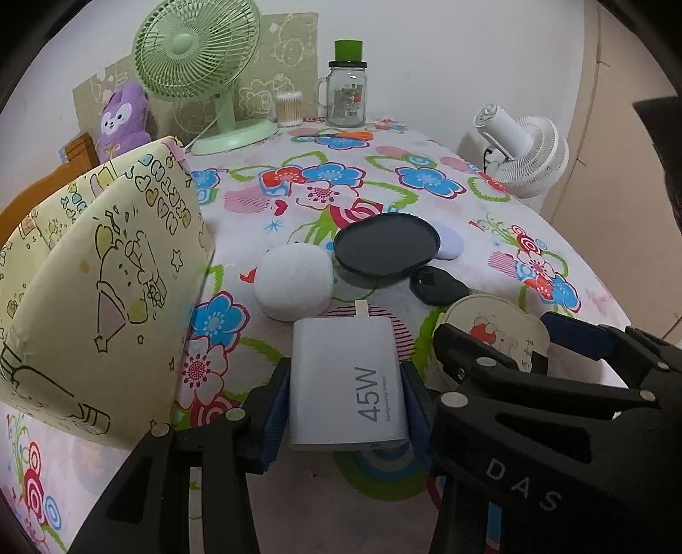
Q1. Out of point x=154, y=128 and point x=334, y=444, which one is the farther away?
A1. point x=154, y=128

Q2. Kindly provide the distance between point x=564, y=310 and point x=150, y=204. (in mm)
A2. 275

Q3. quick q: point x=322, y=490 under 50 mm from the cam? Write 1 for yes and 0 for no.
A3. 0

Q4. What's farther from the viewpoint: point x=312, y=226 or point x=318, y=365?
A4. point x=312, y=226

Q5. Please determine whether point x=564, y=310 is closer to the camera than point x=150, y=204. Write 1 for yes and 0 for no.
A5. 0

